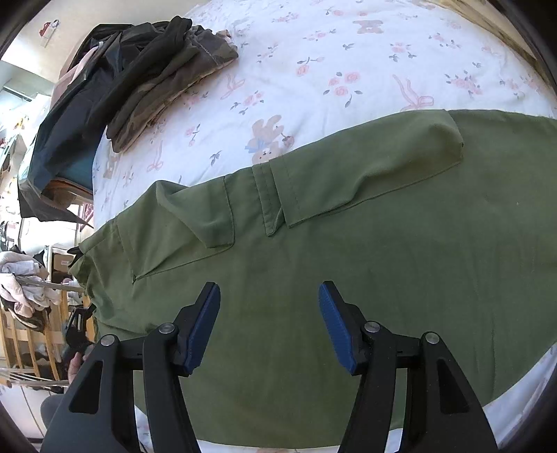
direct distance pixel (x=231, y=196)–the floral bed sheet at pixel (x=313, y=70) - 193 millimetres
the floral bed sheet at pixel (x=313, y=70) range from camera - 208 millimetres
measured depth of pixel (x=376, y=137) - 151 millimetres
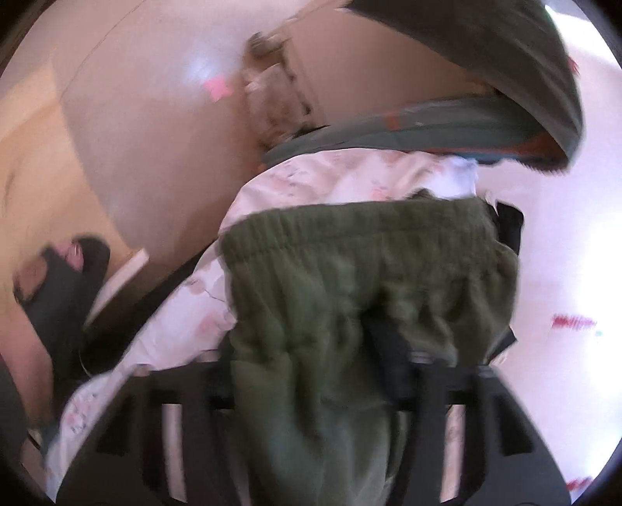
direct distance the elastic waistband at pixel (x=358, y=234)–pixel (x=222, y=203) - 465 millimetres
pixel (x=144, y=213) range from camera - 366 millimetres
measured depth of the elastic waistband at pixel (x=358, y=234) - 97 millimetres
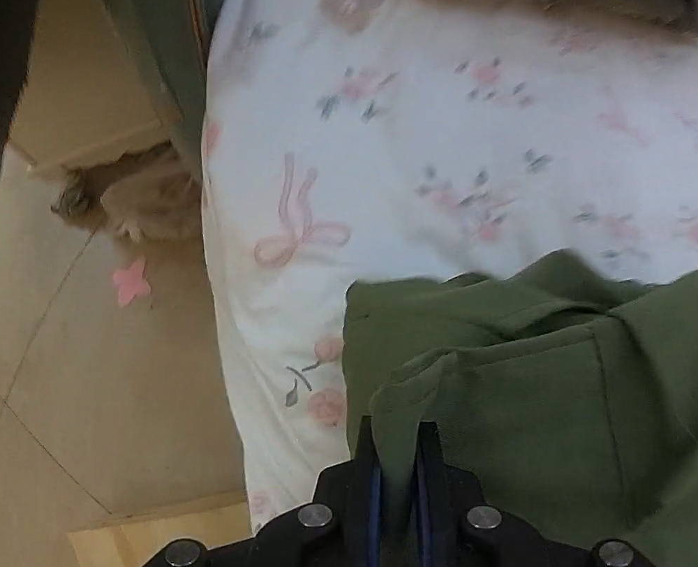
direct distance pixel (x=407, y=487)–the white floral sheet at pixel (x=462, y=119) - 210 millimetres
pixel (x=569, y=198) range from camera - 223 millimetres
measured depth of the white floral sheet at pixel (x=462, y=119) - 234 millimetres
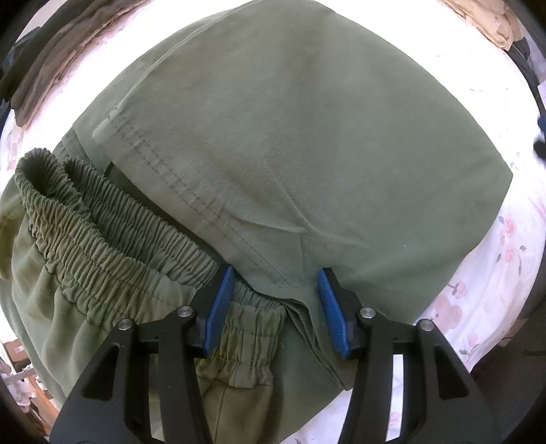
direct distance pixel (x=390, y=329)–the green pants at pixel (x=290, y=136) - 99 millimetres
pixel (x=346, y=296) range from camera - 85 millimetres
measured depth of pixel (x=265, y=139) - 100 millimetres
